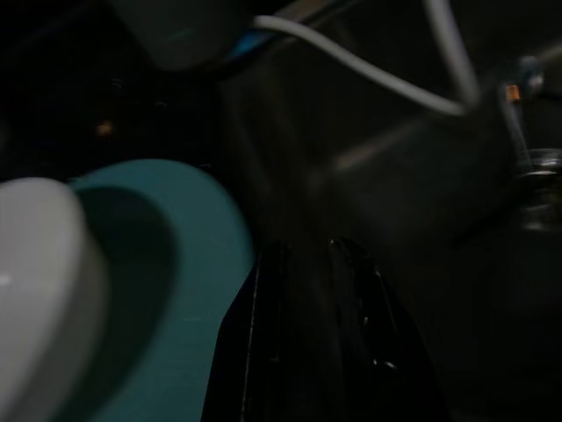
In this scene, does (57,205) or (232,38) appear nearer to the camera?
(57,205)

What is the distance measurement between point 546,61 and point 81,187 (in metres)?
0.476

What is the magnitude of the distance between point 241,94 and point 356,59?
0.110 m

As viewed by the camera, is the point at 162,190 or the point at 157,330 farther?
the point at 162,190

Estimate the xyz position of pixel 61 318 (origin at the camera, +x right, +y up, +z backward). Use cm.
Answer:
(-9.3, -4.8, -15.0)

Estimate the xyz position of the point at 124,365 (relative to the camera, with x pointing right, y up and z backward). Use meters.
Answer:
(-0.073, -0.073, -0.163)

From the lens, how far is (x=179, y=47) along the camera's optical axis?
28.1 cm

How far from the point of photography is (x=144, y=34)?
0.275 metres

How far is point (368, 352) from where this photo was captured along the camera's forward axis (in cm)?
6.7

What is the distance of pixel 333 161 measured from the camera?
405 mm

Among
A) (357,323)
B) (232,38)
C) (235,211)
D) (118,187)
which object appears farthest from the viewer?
(232,38)

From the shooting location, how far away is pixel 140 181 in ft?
0.731

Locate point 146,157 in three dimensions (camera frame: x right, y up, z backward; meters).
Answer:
(-0.100, 0.035, -0.263)

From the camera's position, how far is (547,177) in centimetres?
35.8

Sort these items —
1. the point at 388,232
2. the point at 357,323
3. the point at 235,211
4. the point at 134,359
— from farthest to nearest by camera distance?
1. the point at 388,232
2. the point at 235,211
3. the point at 134,359
4. the point at 357,323

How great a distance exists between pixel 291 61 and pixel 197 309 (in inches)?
9.61

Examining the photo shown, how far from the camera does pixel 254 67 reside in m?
0.321

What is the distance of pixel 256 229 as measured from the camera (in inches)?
7.92

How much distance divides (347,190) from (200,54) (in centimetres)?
21.0

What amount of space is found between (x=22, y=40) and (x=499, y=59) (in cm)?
50.6

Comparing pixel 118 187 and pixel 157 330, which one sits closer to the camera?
pixel 157 330

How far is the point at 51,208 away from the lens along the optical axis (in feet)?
0.578

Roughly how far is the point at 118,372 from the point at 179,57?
0.231 meters
